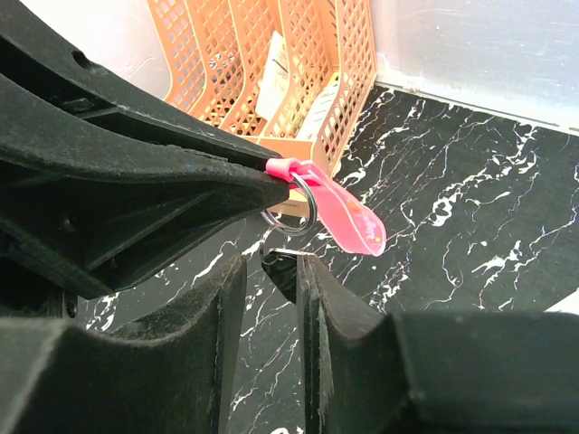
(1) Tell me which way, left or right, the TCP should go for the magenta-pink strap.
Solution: right
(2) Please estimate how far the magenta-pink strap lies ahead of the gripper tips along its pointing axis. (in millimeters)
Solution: 26 millimeters
